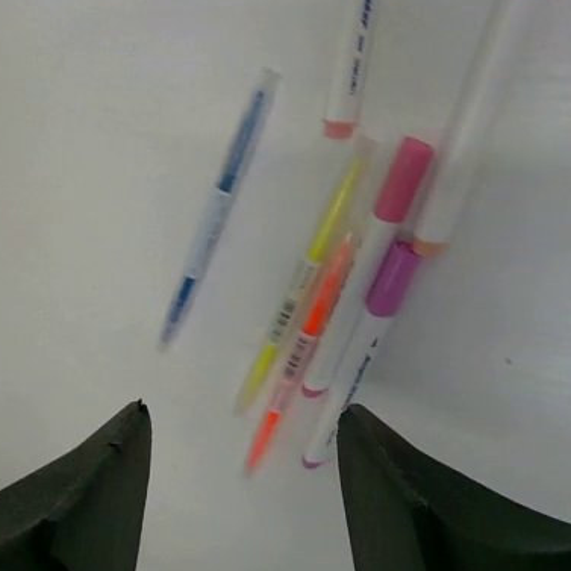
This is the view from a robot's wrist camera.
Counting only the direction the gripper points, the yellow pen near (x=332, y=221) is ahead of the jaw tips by 11.2 cm.
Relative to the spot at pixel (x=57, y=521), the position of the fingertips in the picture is higher.
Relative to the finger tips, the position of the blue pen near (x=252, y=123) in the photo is higher.
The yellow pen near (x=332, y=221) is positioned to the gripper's right.
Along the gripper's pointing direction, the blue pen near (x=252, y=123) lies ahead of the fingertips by 14.6 cm.
